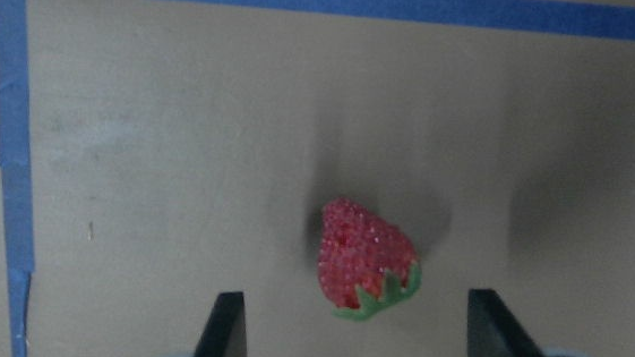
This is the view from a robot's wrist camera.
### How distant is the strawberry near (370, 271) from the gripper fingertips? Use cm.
1.8 cm

